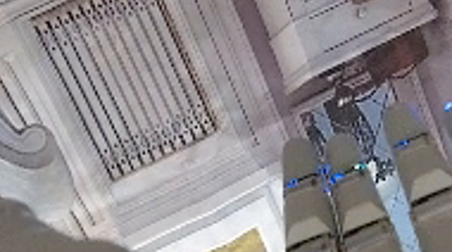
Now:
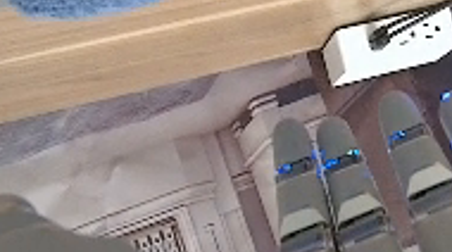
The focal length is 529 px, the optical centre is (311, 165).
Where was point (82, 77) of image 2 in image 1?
out of view
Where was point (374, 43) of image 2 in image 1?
out of view
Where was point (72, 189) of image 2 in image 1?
out of view
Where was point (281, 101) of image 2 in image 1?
out of view
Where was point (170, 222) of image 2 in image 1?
out of view
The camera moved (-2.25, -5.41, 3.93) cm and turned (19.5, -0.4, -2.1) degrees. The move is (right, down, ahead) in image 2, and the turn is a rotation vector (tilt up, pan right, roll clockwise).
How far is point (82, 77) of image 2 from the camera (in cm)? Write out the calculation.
Match in image 1: out of view, so can't triangulate
Depth ≈ 49.2 cm
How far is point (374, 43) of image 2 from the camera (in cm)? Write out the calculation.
Match in image 1: out of view, so can't triangulate
Depth ≈ 57.6 cm
